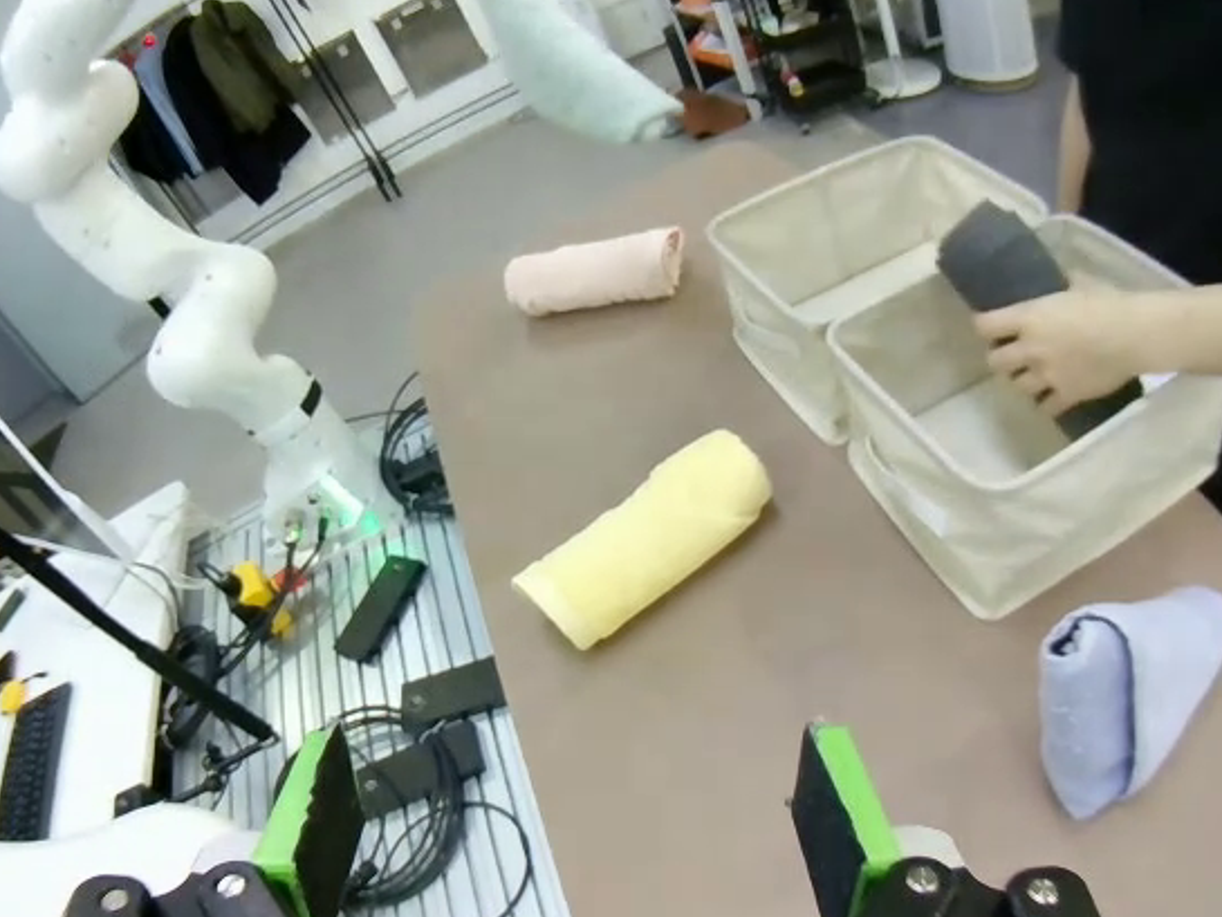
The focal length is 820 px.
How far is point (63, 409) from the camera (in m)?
4.211
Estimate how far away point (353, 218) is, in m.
3.994
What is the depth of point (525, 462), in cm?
85.9
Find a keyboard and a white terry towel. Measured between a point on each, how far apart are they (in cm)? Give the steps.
Keyboard: at (32, 763), depth ≈ 95.0 cm
White terry towel: at (640, 265), depth ≈ 91.9 cm
Gap in the image plane ≈ 105.6 cm
Depth gap = 95.0 - 91.9 = 3.1 cm
Straight-line distance = sqrt(gap in the image plane^2 + depth gap^2) = sqrt(105.6^2 + 3.1^2) = 105.6 cm
